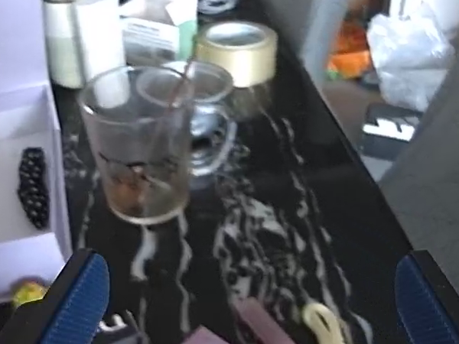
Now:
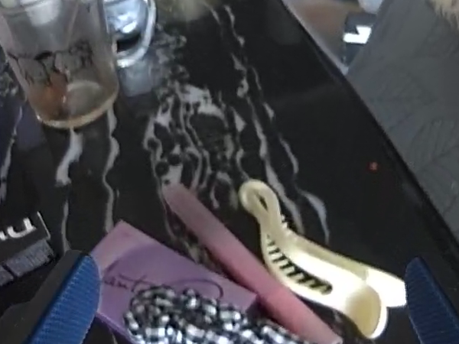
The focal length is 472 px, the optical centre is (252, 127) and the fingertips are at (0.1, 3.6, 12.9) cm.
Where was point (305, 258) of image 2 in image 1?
out of view
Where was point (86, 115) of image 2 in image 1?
[159, 216]
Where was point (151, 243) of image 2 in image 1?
out of view
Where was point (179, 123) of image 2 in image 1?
[246, 236]
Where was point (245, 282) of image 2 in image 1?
out of view
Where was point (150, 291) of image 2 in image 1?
out of view
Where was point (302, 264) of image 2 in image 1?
out of view
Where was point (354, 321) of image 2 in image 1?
out of view
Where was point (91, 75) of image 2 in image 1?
[168, 180]
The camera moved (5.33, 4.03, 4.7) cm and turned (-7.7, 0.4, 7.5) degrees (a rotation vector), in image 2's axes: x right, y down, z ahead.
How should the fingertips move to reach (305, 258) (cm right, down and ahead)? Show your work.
Same point in image 1: out of view, so can't triangulate
Depth by eye ≈ 20.9 cm
Right of the camera ≈ 2.5 cm
Down from the camera ≈ 6.0 cm
Offset = (right, down, depth) - fingertips = (2.5, 6.0, 20.9) - (0.1, 3.6, 12.9) = (2.4, 2.4, 8.0) cm
Would the fingertips close on that exact spot? no
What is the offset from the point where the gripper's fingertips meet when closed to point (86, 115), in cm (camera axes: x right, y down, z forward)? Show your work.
Same point in image 1: (159, 216)
Lens distortion: too large to triangulate
Depth by eye ≈ 33.7 cm
Right of the camera ≈ -12.4 cm
Down from the camera ≈ -0.9 cm
Offset = (right, down, depth) - fingertips = (-12.4, -0.9, 33.7) - (0.1, 3.6, 12.9) = (-12.5, -4.5, 20.8) cm
Would the fingertips close on that exact spot? no
